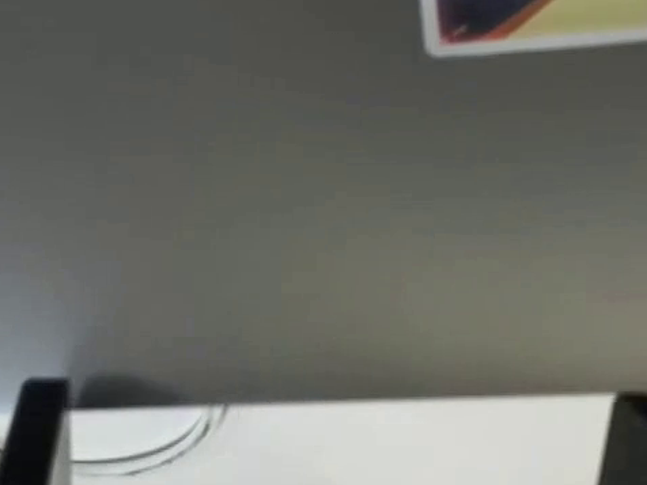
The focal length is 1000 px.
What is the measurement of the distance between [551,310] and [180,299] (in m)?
0.062

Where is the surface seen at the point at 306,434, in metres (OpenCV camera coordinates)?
(-0.008, 0.091, 0.471)

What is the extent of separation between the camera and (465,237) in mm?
176

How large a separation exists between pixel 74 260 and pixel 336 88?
5.5cm

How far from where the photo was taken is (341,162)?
178 mm

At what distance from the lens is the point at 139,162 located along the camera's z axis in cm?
17.8

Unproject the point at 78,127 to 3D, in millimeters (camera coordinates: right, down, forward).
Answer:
(-45, -21, 179)

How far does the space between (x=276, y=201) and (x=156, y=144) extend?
2.4cm

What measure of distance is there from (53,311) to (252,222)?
0.038 m

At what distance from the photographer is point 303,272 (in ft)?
0.570

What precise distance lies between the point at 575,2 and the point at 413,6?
1.07 inches

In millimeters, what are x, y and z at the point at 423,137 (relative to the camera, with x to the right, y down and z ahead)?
(17, -18, 180)

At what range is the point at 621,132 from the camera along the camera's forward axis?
18.0cm

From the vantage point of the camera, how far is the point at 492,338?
0.172 m

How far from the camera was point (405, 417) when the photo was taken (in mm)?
467

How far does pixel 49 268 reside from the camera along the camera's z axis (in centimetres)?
17.3

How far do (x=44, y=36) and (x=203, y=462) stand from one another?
1.102 ft

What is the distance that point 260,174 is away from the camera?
178mm
